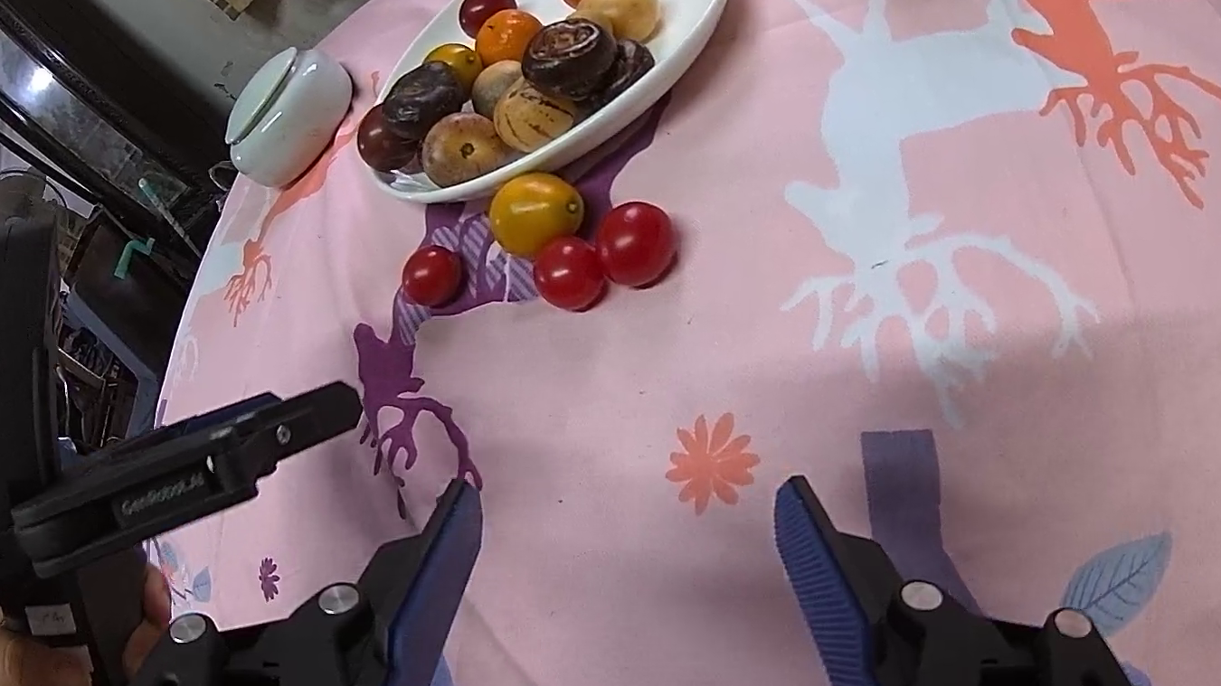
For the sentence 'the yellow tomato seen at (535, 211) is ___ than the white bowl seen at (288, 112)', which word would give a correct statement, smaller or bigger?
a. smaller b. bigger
a. smaller
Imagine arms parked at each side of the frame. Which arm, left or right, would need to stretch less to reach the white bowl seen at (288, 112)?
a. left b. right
a. left
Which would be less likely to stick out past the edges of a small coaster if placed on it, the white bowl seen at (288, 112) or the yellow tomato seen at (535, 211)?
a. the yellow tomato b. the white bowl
a. the yellow tomato
